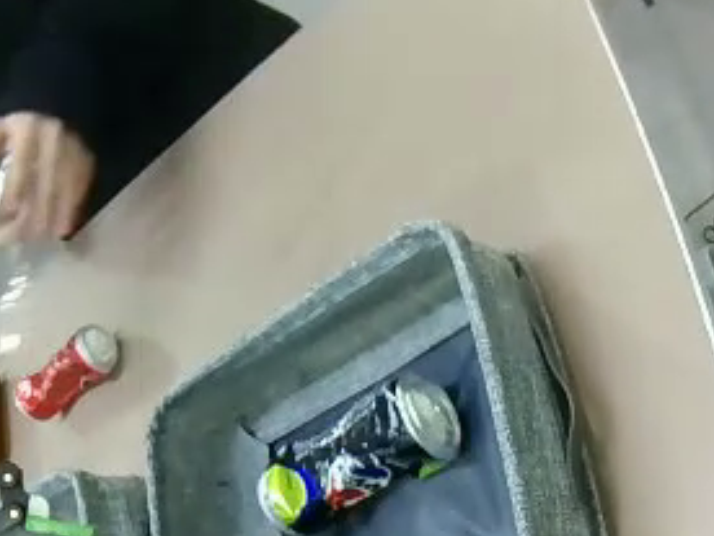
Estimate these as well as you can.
If a visual-servo error is the dark can near <399, 431>'s pixel position minus the red can near <89, 358>'s, does the x part of that error point right or left?

right

Were both items moved onto the same ray from the camera without changing their distances, which would be the occluded one, the dark can near <399, 431> or the red can near <89, 358>?

the red can

If a person has spotted the dark can near <399, 431>, is looking rightward in the picture the right advice for finding the red can near <89, 358>?

no

Would the red can near <89, 358> need a longer hook than the dark can near <399, 431> to pull it in to the camera?

yes

